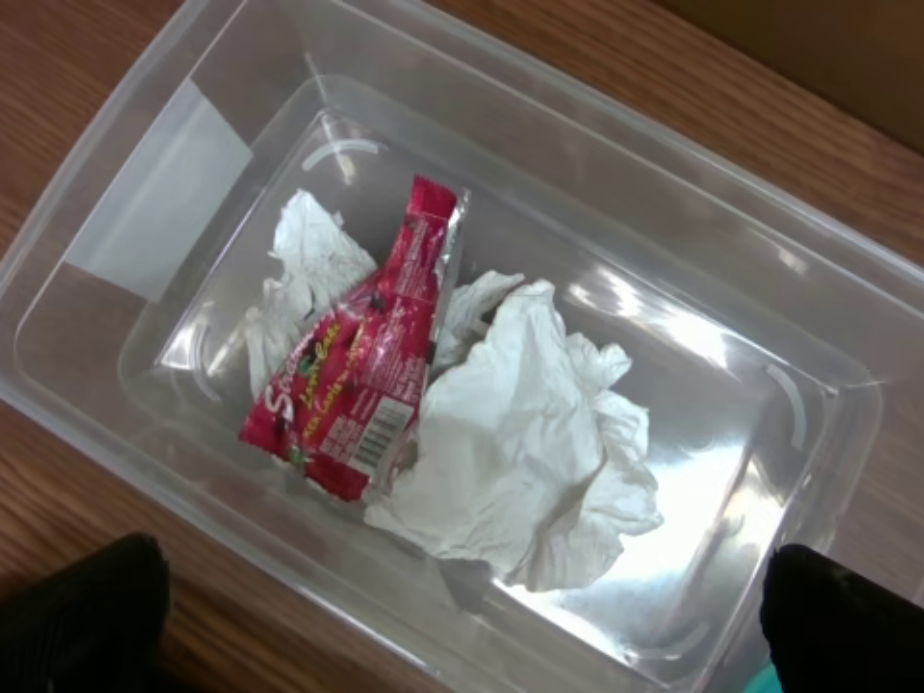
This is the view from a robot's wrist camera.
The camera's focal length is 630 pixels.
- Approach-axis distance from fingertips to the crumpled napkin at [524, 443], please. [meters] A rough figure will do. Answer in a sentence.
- The remaining forward travel before the fingers are even with the crumpled napkin at [524, 443] is 0.15 meters.
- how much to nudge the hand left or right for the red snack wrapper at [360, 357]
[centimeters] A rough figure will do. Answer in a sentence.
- The TCP must translate sideways to align with the red snack wrapper at [360, 357], by 4 centimeters left.
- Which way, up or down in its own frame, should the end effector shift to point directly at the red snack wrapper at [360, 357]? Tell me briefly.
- The gripper should go down.
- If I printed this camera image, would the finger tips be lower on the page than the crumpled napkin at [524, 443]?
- Yes.
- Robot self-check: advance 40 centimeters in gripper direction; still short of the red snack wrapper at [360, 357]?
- no
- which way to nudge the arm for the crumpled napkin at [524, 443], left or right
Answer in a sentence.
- Aligning the TCP with the crumpled napkin at [524, 443] requires a shift to the right.
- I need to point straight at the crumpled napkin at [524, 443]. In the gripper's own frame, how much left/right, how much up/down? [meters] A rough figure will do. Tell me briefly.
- You'd move 0.02 meters right and 0.08 meters down.
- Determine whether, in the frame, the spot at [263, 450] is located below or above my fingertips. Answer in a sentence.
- The spot at [263, 450] appears above the fingertips in the frame.
